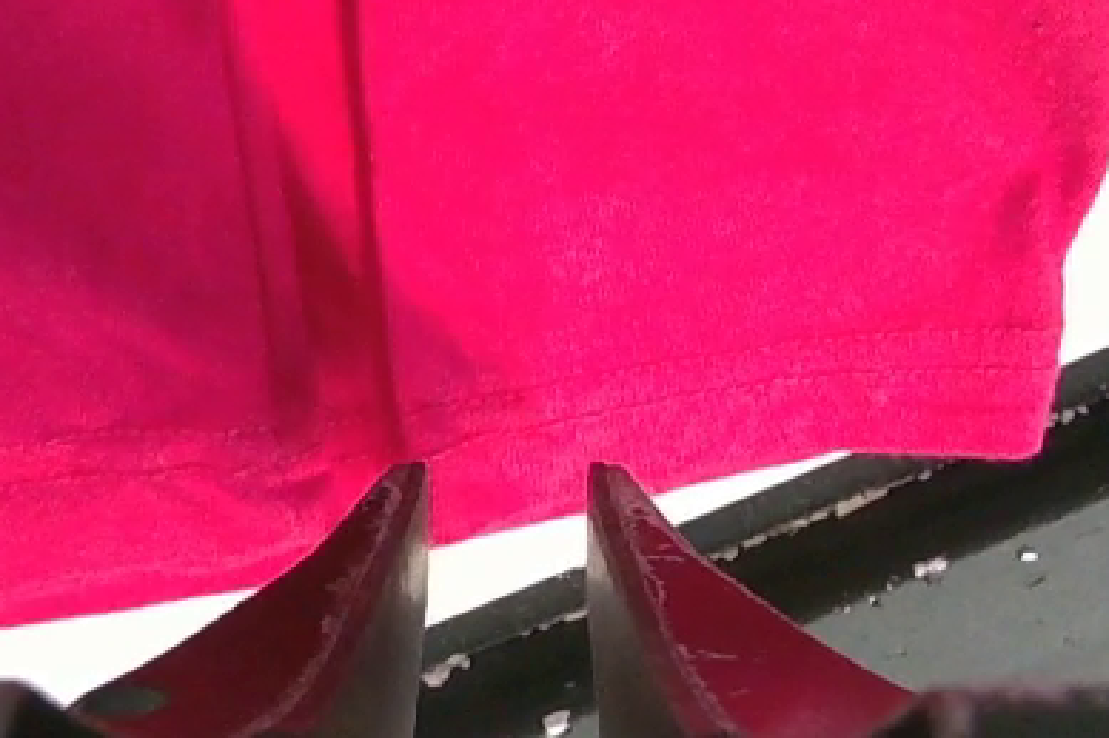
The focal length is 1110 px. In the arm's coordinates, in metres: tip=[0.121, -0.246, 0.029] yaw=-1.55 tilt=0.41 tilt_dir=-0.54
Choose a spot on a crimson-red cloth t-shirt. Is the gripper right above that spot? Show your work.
Crimson-red cloth t-shirt: at (175, 101)
Going straight down, the gripper lands at: (488, 440)
Gap right in the image: about -0.035 m
Gap up in the image: about 0.052 m
Image right, in the arm's axes = (cos(yaw), sin(yaw)) = (cos(-1.55), sin(-1.55)) = (0.021, -1.000)
Image up, in the arm's axes = (-sin(yaw), cos(yaw)) = (1.000, 0.021)
Move = gap right * image right + gap up * image up = -0.035 * (0.021, -1.000) + 0.052 * (1.000, 0.021) = (0.051, 0.036) m
Target = tip + move = (0.121, -0.246) + (0.051, 0.036) = (0.172, -0.210) m
Distance to move = sqrt(0.051^2 + 0.036^2) = 0.062 m
Lined up (within 0.02 m)? 0.062 >= 0.02, so no
